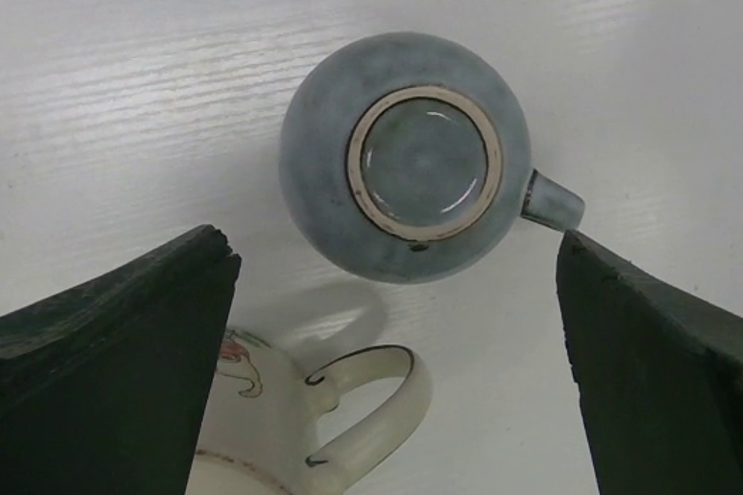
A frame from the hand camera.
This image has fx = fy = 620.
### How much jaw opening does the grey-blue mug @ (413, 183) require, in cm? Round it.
around 9 centimeters

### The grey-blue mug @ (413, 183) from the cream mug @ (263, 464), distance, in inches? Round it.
around 4 inches

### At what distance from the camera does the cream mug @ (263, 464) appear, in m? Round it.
around 0.18 meters

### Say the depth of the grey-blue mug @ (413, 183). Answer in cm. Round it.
around 21 centimeters

